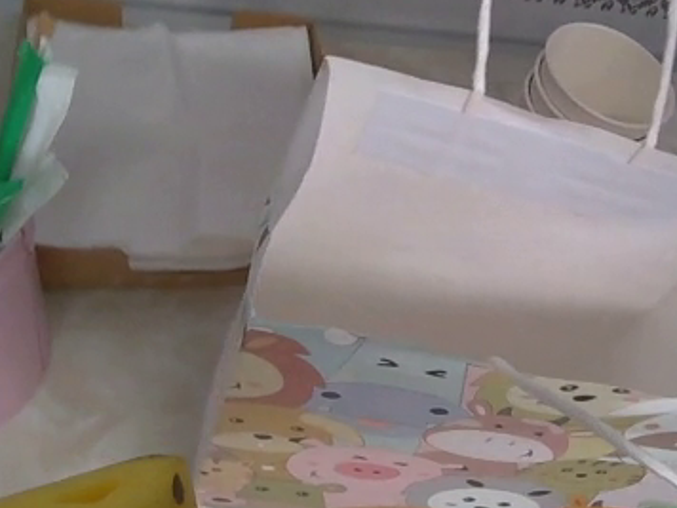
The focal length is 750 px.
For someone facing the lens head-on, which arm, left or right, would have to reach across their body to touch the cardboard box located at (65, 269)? Left.
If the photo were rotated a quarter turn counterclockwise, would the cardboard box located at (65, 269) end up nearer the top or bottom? Bottom.
